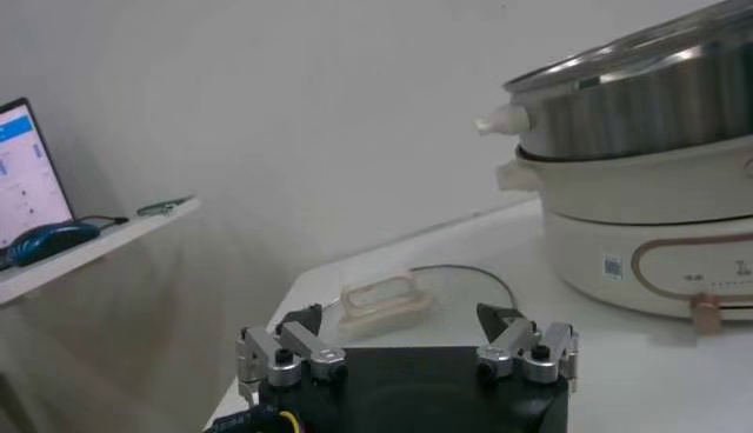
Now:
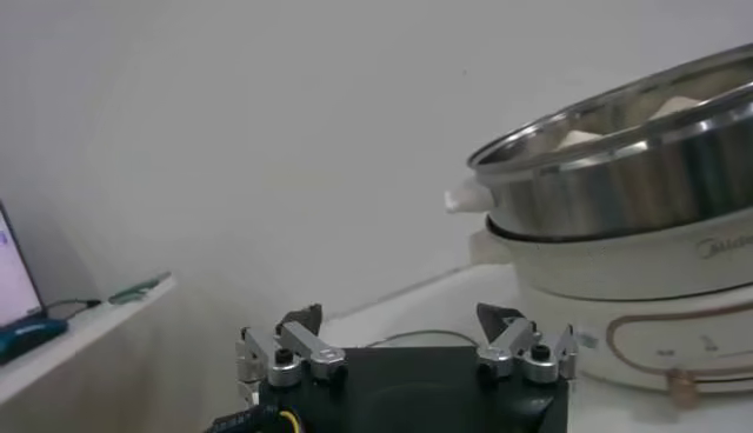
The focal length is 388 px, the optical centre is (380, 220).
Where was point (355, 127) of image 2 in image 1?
[385, 61]
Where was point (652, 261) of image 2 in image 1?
[691, 180]
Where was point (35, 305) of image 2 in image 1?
[67, 217]
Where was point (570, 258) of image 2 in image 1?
[602, 179]
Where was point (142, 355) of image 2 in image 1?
[166, 278]
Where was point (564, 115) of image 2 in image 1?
[608, 49]
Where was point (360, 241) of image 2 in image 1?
[382, 180]
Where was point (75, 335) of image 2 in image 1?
[107, 239]
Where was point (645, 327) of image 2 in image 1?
[673, 252]
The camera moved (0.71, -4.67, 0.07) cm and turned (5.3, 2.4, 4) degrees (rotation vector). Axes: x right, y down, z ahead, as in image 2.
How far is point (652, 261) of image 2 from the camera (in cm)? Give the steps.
Same point in image 1: (691, 180)
Lens distortion: small
Corrected for the turn = (691, 180) rotated by (-5.3, -2.4, -4) degrees = (661, 197)
Shift in y = 197 − 261 = -64 px
Pixels from centre = 197 − 220 = -23 px
Depth = (focal length × move down − pixels from centre × move ahead) / shift = (388 × (-4.67) − (-23) × 0.07) / (-64) = (-1811.96 − (-1.61)) / (-64) = -1810.35 / (-64) = 28.3 cm
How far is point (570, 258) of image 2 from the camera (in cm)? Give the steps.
Same point in image 1: (602, 179)
Lens distortion: small
Corrected for the turn = (602, 179) rotated by (-5.3, -2.4, -4) degrees = (577, 201)
Shift in y = 201 − 258 = -57 px
Pixels from centre = 201 − 220 = -19 px
Depth = (focal length × move down − pixels from centre × move ahead) / shift = (388 × (-4.67) − (-19) × 0.07) / (-57) = (-1811.96 − (-1.33)) / (-57) = -1810.63 / (-57) = 31.8 cm
